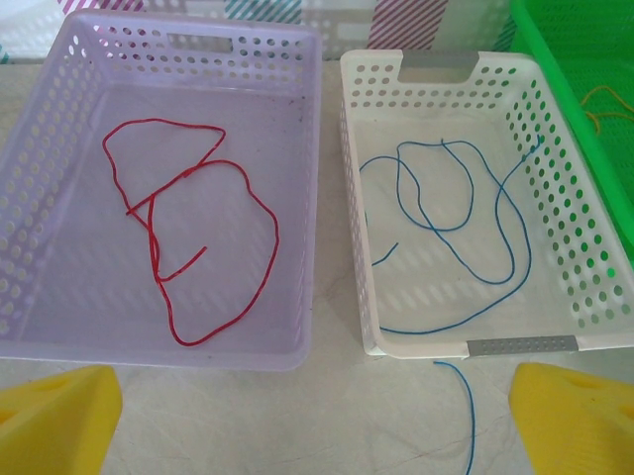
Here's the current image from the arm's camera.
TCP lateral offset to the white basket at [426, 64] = 118 millimeters right
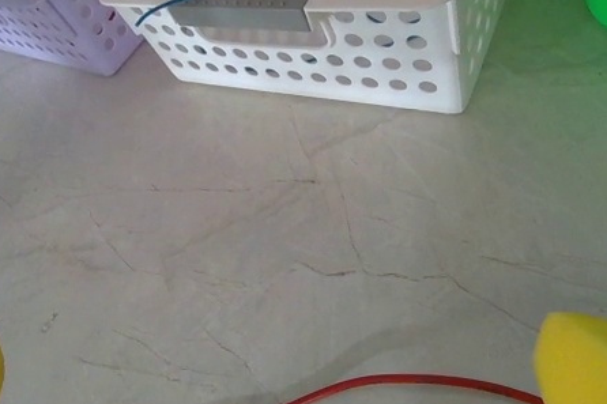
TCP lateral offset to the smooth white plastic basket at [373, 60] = 52 millimeters right
